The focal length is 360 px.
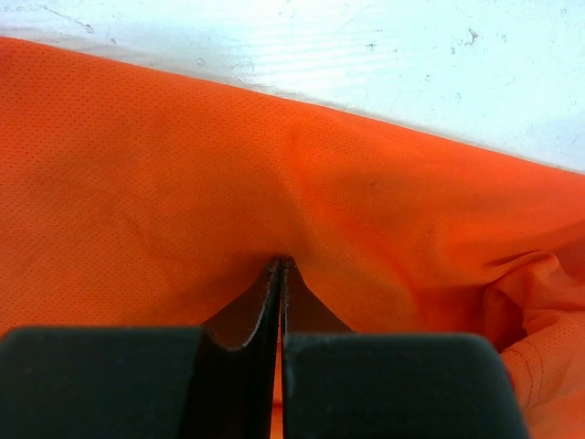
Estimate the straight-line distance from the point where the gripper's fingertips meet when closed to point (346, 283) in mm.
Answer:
30

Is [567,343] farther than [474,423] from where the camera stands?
Yes

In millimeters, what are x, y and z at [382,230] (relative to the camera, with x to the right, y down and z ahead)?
(36, 4, 153)

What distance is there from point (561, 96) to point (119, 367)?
196mm

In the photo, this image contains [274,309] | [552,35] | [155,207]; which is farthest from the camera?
[552,35]

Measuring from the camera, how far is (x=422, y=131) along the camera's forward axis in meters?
0.146

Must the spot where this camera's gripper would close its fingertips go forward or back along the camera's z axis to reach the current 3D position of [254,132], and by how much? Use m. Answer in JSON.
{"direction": "back", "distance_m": 0.023}

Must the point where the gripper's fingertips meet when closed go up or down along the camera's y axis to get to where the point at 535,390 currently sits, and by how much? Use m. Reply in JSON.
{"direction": "down", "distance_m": 0.038}

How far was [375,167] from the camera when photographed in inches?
5.55

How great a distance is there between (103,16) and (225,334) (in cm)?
10.3

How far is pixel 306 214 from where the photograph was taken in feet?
0.454

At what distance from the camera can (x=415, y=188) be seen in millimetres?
148

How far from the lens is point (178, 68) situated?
4.63 inches

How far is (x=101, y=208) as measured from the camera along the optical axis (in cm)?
12.2

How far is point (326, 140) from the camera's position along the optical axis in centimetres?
13.4

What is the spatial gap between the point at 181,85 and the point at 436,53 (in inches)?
3.80

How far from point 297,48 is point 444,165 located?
76mm

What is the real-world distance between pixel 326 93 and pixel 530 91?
0.093 metres

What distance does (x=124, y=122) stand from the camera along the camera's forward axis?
11.4cm

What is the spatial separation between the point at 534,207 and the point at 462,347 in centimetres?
16.5

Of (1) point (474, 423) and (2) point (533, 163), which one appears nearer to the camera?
(1) point (474, 423)

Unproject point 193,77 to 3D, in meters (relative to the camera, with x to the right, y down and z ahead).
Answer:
(-0.036, -0.049, 0.120)

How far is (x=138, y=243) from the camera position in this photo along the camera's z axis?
12.9 cm

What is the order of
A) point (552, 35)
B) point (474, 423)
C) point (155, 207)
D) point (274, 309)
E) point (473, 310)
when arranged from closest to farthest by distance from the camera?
point (474, 423)
point (274, 309)
point (155, 207)
point (552, 35)
point (473, 310)

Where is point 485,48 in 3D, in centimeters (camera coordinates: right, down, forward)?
(7.5, -7.0, 14.1)

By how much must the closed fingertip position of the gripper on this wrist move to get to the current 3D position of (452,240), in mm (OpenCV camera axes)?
(78, -16, 12)
